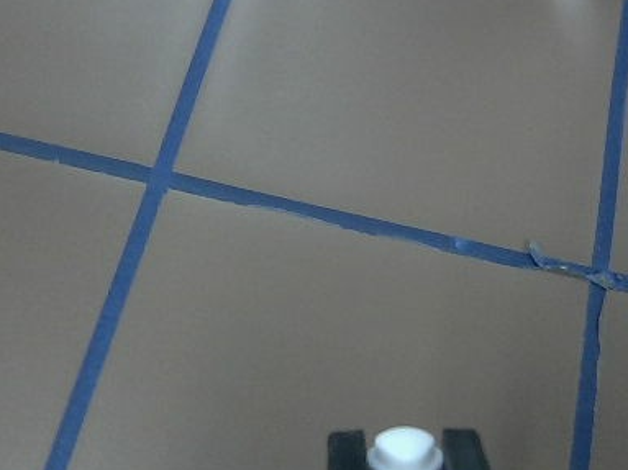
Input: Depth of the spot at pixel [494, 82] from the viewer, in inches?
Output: About 17.6 inches from the camera.
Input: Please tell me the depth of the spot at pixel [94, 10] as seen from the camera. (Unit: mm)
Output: It's 448 millimetres away.
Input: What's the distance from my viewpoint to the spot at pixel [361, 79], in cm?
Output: The depth is 44.4 centimetres.
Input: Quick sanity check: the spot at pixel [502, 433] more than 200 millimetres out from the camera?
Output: yes
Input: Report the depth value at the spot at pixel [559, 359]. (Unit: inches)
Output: Around 15.5 inches.
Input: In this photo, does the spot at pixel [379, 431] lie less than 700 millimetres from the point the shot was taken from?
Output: yes
